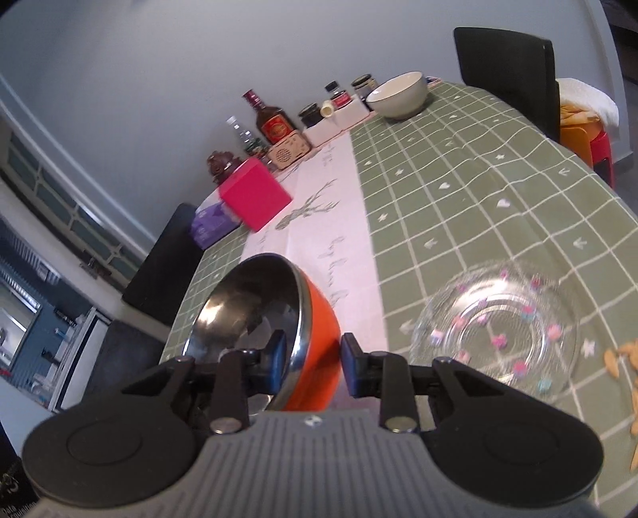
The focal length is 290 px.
### In this picture, how far from the camera is the point at (x=318, y=169)? Reply in plain English.
It's roughly 0.672 metres from the lens.

### Please estimate how far the point at (x=259, y=116) lies from the point at (x=322, y=51). Reply in plain English.
About 0.273 metres.

### what depth is the point at (x=288, y=221) at
Reply in plain English.
0.592 metres.

### ok so the point at (x=322, y=51) and the point at (x=242, y=332), which one is further away from the camera in this shot
Reply in plain English.
The point at (x=322, y=51) is deeper.

### depth from camera for the point at (x=428, y=321)
Reply in plain English.
About 0.267 metres.

